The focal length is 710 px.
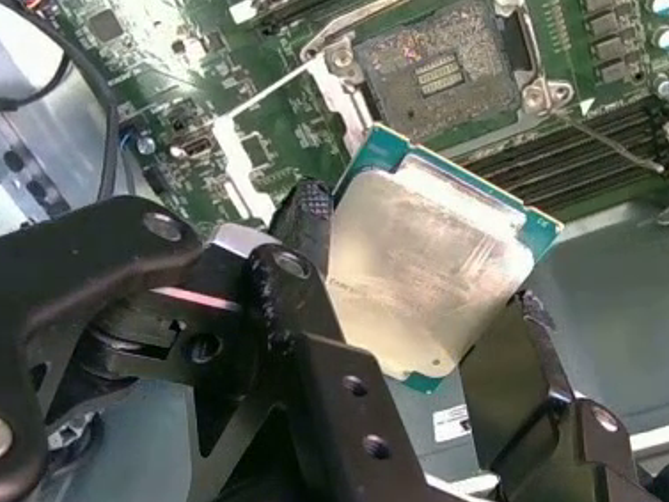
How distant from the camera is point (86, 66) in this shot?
307 millimetres

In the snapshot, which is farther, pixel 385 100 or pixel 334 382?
pixel 385 100

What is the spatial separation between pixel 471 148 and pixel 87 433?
0.234 m

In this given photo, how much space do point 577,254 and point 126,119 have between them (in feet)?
0.702

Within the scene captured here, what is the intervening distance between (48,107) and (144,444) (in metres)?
0.165

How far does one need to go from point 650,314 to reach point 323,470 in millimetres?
233

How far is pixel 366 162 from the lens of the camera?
13.5cm

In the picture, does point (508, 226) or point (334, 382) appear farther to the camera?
point (508, 226)

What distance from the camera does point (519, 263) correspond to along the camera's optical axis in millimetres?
142

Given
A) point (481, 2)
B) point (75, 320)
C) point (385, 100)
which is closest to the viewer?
point (75, 320)

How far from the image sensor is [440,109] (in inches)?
12.28

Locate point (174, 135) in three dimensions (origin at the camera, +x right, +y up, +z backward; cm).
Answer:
(-7.2, 5.2, -32.9)

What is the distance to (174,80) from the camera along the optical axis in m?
0.316

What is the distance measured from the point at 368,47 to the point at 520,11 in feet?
0.207

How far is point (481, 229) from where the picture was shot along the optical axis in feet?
0.455

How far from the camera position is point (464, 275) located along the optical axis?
14.4 cm

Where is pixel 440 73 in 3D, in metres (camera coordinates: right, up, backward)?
(0.045, 0.075, -0.305)

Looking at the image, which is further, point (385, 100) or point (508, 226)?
point (385, 100)

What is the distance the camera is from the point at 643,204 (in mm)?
329

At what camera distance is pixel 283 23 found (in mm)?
297

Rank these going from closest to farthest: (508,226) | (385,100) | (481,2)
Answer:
1. (508,226)
2. (481,2)
3. (385,100)

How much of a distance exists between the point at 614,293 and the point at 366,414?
0.235m

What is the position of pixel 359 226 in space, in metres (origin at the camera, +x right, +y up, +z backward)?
(0.005, 0.005, -0.139)
